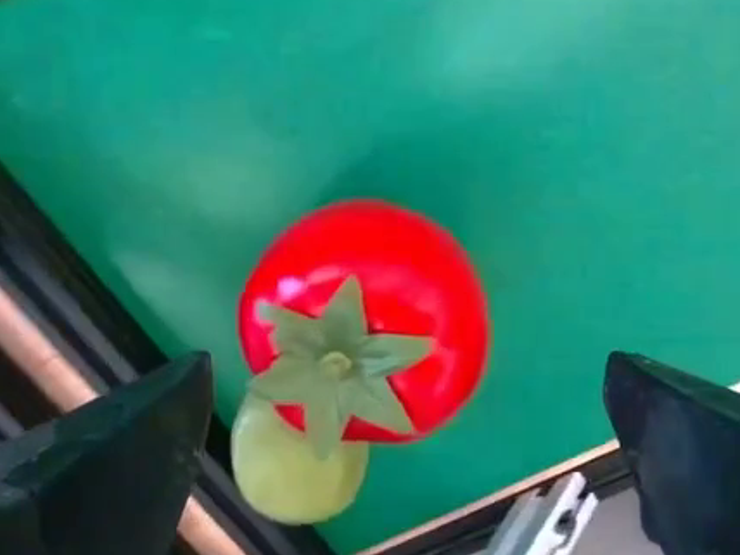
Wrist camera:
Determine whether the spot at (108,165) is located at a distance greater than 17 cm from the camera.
Yes
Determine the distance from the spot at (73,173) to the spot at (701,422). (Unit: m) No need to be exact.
About 0.22 m
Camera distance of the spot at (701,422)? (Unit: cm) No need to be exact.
About 8 cm
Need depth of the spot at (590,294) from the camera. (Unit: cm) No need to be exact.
About 23 cm
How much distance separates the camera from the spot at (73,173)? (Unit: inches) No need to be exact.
About 8 in
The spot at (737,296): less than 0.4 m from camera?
Yes
